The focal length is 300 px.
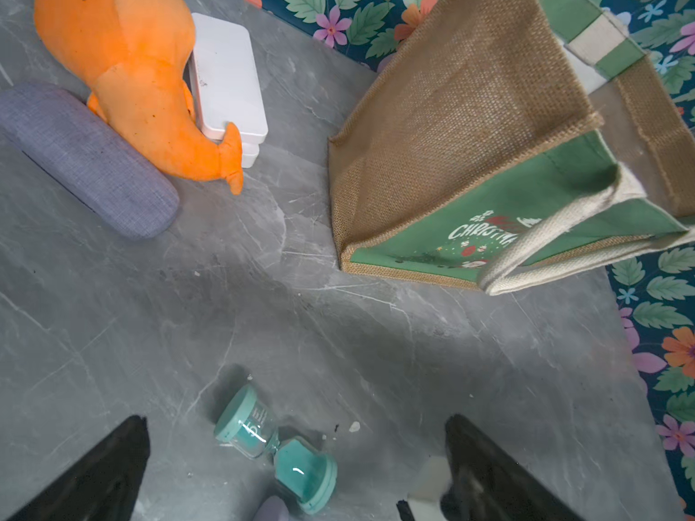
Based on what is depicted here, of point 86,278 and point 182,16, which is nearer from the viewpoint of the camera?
point 86,278

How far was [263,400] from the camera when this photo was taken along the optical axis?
10.69 inches

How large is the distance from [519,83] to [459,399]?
329 mm

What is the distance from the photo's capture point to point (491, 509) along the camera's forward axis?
3.36 inches

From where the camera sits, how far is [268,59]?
1.336ft

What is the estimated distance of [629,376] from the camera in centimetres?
64.2

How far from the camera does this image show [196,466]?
22.7 cm

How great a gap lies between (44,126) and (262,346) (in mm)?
249

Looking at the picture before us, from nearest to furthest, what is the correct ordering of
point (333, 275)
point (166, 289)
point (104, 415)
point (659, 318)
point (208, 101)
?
1. point (104, 415)
2. point (166, 289)
3. point (208, 101)
4. point (333, 275)
5. point (659, 318)

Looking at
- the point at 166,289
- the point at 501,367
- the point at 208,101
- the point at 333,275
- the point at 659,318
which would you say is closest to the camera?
the point at 166,289

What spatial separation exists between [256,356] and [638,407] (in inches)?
27.71

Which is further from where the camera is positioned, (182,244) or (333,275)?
(333,275)

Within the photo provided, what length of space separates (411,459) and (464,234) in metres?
0.229

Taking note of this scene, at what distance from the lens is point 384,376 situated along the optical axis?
350 millimetres

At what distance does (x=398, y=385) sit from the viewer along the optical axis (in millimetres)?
357

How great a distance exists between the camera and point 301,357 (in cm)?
30.3

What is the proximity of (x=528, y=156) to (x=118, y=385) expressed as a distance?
325 millimetres

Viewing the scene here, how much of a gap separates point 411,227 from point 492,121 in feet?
0.332

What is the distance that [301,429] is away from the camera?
28.2 cm

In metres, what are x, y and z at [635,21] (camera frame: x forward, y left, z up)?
(0.534, -0.431, 0.342)

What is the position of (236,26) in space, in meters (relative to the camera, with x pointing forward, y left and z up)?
(0.321, 0.125, 0.244)

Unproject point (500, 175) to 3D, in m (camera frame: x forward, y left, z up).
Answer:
(0.227, -0.103, 0.055)

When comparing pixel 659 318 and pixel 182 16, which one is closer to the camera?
pixel 182 16
